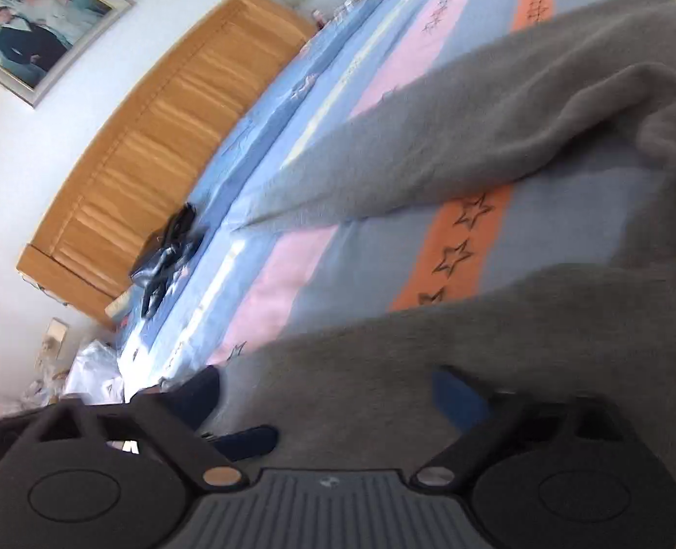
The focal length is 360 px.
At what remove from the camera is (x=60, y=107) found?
1.171 meters

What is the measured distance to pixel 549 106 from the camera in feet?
0.535

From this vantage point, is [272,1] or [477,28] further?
[272,1]

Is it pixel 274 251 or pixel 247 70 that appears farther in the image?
pixel 247 70

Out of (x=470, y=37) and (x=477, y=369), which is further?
(x=470, y=37)

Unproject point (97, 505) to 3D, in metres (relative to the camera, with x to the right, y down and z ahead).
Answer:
(-0.040, 0.038, 0.041)

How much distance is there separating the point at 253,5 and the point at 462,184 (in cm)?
193.9

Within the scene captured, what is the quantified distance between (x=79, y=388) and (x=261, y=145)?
0.974 metres

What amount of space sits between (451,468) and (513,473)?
0.041 feet

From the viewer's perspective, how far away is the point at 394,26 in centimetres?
60.7

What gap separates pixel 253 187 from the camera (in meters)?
0.679

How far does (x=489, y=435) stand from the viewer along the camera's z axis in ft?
0.229

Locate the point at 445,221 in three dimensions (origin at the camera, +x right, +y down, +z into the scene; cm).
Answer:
(6.4, -3.2, 21.1)

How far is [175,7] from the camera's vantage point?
55.82 inches

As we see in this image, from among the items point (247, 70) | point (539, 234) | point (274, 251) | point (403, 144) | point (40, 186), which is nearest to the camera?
point (539, 234)

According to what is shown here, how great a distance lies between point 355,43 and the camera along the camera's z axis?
2.604 ft

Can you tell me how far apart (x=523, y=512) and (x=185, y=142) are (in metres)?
1.594

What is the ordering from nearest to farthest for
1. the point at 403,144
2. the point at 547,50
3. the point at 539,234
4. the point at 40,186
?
1. the point at 539,234
2. the point at 547,50
3. the point at 403,144
4. the point at 40,186

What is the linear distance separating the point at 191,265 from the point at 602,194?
77.4 cm

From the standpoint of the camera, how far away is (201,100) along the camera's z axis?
1.390 m

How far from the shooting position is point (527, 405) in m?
0.080

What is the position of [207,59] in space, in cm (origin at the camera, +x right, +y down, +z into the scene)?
(-59.9, -100.3, 139.8)

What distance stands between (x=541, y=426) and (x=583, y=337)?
4.4cm
